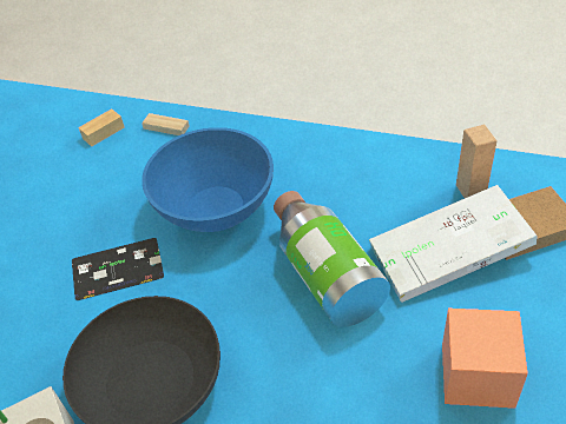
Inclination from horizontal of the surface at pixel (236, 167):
50 degrees
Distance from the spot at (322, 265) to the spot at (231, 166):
7.7 in
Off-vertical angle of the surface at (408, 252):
81 degrees
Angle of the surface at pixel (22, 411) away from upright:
90 degrees
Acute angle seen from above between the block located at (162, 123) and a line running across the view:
20 degrees
